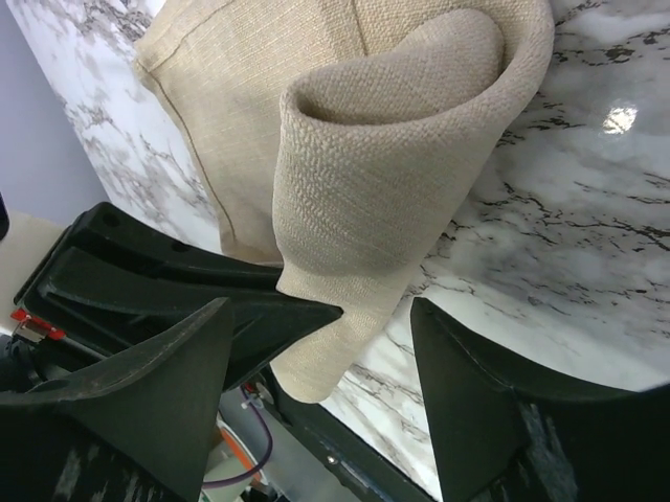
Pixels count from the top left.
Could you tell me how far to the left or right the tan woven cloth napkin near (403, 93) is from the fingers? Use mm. 21 millimeters right
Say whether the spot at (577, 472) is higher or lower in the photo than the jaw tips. Lower
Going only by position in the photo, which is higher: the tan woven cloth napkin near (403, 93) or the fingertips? The tan woven cloth napkin near (403, 93)
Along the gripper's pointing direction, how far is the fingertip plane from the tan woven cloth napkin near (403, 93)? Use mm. Approx. 7 millimeters
